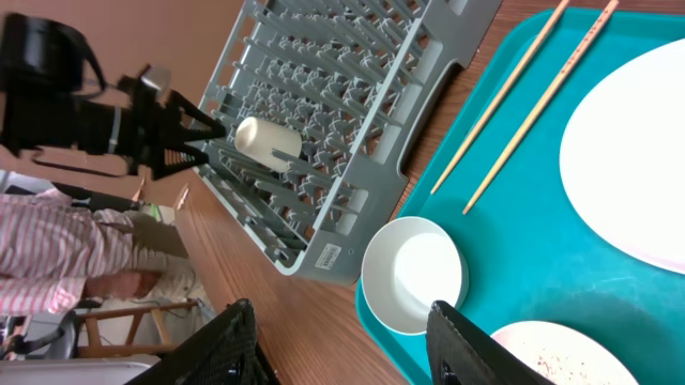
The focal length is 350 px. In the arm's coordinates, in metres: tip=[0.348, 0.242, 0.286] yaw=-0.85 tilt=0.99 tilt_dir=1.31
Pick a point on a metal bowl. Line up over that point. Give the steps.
Metal bowl: pixel (413, 272)
Going straight down, the gripper lands at: (553, 316)
Error right in the image ~ -0.136 m
Error up in the image ~ 0.048 m
Image right, in the arm's axes = (cos(yaw), sin(yaw)) = (cos(-0.85), sin(-0.85)) = (0.660, -0.751)
Image up, in the arm's axes = (-sin(yaw), cos(yaw)) = (0.751, 0.660)
Move = error right * image right + error up * image up = -0.136 * (0.660, -0.751) + 0.048 * (0.751, 0.660) = (-0.054, 0.134) m
New position = tip + move = (0.348, 0.242) + (-0.054, 0.134) = (0.294, 0.376) m
Length of the move = sqrt((-0.054)**2 + 0.134**2) = 0.144 m
Lined up to begin with (within 0.02 m)? 0.144 >= 0.02, so no
